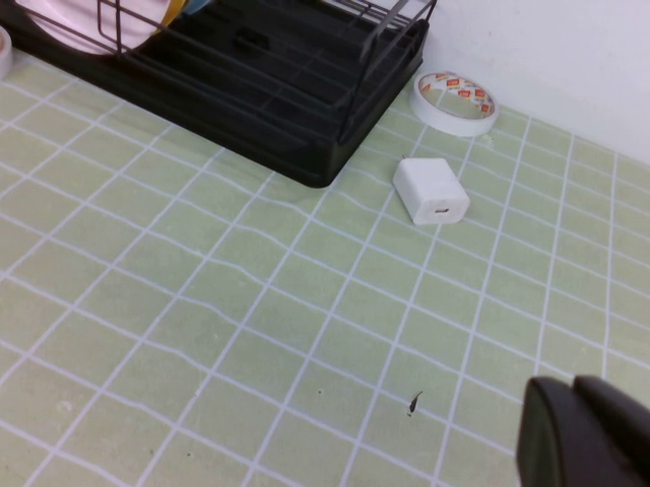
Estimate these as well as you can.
1. To head to the white block at pixel x=430, y=190, should the rack at pixel x=285, y=81 move down or up in the image?
Down.
2. To bring the plate at pixel x=75, y=14 to the tape roll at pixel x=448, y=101, is the motion to the right or to the left in the image?
Right.
3. Measured from the tape roll, is the plate at pixel x=75, y=14 up or down in the camera frame?
Up.
